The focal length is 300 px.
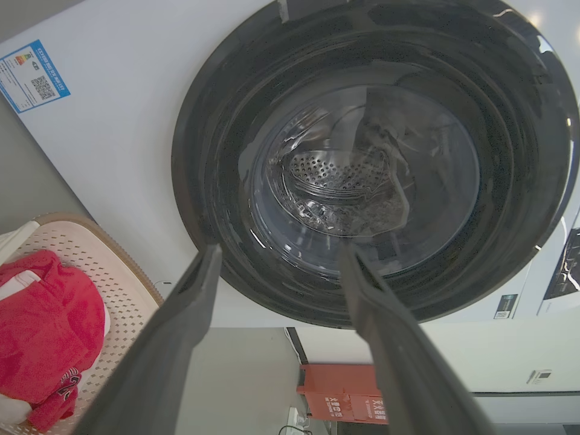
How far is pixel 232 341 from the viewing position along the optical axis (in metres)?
0.869

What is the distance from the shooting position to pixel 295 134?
38.6 cm

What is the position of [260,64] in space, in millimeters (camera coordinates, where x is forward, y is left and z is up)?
(301, 32, 161)

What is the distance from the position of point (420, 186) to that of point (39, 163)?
58.6 centimetres

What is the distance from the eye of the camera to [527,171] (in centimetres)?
32.4

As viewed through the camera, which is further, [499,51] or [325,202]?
[325,202]

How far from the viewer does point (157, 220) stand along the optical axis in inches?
18.83

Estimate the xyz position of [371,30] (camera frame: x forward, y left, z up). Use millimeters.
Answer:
(268, -75, 175)

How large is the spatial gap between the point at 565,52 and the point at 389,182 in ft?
0.743

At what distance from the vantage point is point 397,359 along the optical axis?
7.1 cm

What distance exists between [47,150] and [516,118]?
61.4 centimetres

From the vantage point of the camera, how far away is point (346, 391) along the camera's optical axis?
1.258 m

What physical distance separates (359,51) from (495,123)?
16.4 centimetres

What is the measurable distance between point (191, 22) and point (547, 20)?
0.343m

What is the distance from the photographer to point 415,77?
301 millimetres

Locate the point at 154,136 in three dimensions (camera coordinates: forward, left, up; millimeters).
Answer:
(387, 183, 109)

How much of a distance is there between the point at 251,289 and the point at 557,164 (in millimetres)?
433

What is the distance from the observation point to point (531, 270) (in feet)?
1.416

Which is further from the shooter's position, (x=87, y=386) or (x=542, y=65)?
(x=87, y=386)

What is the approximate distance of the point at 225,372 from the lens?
0.816 meters

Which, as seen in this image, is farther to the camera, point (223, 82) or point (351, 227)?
point (351, 227)
